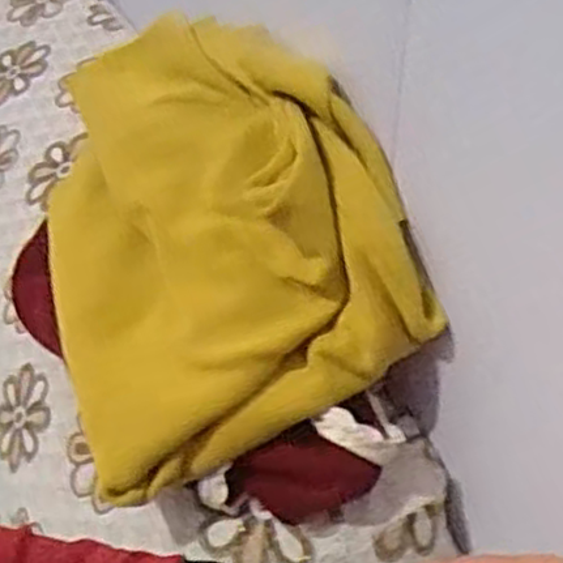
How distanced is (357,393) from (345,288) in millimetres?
64

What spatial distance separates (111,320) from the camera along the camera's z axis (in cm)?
57.0

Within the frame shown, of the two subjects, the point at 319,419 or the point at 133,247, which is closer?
the point at 319,419

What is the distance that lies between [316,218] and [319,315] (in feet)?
0.190

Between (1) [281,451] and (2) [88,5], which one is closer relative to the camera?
(1) [281,451]

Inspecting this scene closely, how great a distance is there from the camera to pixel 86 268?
1.991 feet

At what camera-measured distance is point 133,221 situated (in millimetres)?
587

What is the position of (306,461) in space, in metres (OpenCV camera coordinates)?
(0.014, 0.103, 0.524)

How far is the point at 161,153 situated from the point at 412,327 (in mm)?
203

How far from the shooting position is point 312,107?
51.5 centimetres

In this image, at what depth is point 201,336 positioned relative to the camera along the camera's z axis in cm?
53.2

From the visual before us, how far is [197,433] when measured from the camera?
51.2cm

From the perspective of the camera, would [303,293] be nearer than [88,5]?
Yes

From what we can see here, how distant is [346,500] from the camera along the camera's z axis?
530 millimetres

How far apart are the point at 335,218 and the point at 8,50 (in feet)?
1.880

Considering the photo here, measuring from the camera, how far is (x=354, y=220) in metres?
0.494

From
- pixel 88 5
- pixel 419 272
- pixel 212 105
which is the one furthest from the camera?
pixel 88 5

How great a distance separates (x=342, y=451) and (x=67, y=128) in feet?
1.476

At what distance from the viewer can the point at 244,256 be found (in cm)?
52.8

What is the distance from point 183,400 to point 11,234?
1.126ft

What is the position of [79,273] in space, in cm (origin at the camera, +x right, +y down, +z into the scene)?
(-14.0, -0.5, 61.1)

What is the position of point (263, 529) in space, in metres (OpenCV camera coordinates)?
(-0.011, 0.149, 0.544)

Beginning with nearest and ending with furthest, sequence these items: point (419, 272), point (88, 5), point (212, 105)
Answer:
point (419, 272) → point (212, 105) → point (88, 5)
